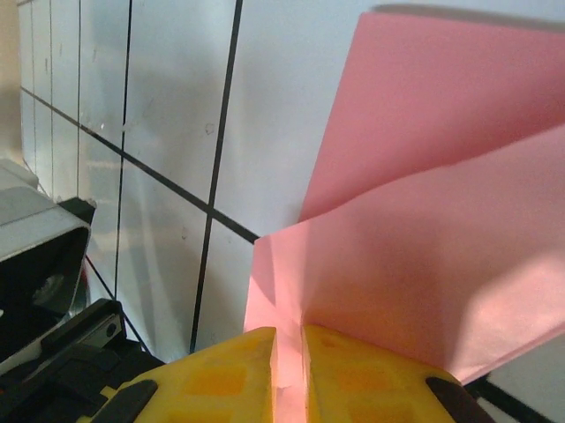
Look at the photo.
- the spot at [564, 326] depth from viewpoint: 6 cm
- lens-to-spot at [311, 289] distance: 9 cm
- which farther the spot at [530, 292] or the spot at [149, 79]: the spot at [149, 79]
